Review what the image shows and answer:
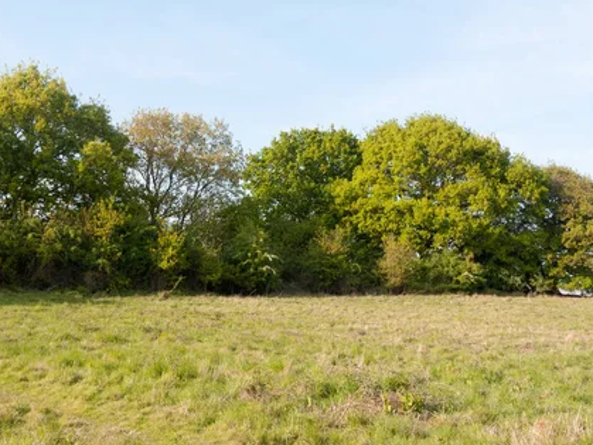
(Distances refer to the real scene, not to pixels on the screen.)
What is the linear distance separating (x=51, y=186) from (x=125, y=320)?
672 inches

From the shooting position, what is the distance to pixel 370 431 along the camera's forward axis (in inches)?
282

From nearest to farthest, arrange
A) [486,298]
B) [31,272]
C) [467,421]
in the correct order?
[467,421]
[31,272]
[486,298]

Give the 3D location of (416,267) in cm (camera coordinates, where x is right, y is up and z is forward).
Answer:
(879, -324, 3754)

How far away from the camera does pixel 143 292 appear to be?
2882 centimetres

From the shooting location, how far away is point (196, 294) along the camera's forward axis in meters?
30.8

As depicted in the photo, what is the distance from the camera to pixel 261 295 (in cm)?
3306

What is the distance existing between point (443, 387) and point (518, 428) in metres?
2.27

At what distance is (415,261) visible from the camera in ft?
123

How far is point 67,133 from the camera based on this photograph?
30524 millimetres

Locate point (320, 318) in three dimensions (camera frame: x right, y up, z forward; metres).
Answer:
(0.94, -3.85, 20.52)

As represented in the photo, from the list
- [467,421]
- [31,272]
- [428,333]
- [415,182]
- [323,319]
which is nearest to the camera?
[467,421]

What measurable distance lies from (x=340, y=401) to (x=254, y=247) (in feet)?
81.2

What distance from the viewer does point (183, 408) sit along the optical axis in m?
7.88

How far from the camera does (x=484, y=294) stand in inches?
1529

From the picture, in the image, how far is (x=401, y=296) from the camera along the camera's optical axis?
33.5m

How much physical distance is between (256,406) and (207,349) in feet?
14.8

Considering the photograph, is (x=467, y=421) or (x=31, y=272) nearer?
(x=467, y=421)

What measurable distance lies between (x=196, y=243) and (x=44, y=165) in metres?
10.2

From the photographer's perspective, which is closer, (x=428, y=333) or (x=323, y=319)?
(x=428, y=333)

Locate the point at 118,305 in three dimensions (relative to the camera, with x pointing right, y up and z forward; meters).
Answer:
(-7.83, -3.62, 21.65)

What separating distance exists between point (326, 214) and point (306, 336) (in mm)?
26827

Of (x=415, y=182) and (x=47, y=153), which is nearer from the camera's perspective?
(x=47, y=153)
